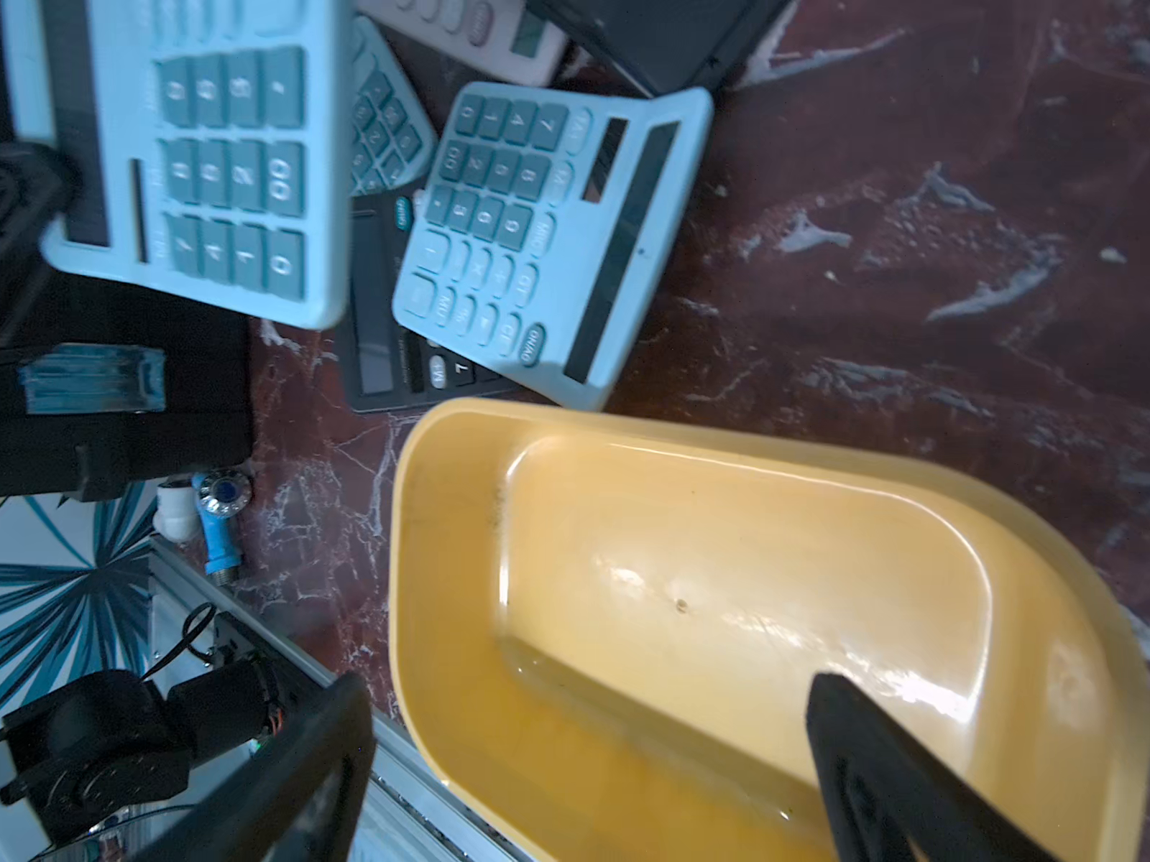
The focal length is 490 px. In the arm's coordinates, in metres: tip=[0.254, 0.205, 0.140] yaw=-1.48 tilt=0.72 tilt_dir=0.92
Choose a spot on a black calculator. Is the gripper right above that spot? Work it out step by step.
Black calculator: at (400, 369)
Where the gripper would land: (754, 556)
Error right in the image ≈ -0.193 m
Error up in the image ≈ 0.078 m
Image right, in the arm's axes = (cos(yaw), sin(yaw)) = (cos(-1.48), sin(-1.48)) = (0.091, -0.996)
Image up, in the arm's axes = (-sin(yaw), cos(yaw)) = (0.996, 0.091)
Move = error right · image right + error up · image up = -0.193 · (0.091, -0.996) + 0.078 · (0.996, 0.091) = (0.060, 0.199) m
New position = tip + move = (0.254, 0.205) + (0.060, 0.199) = (0.314, 0.404) m
Distance to move = √(0.060² + 0.199²) = 0.208 m
Lined up (within 0.02 m)? 0.208 ≥ 0.02, so no
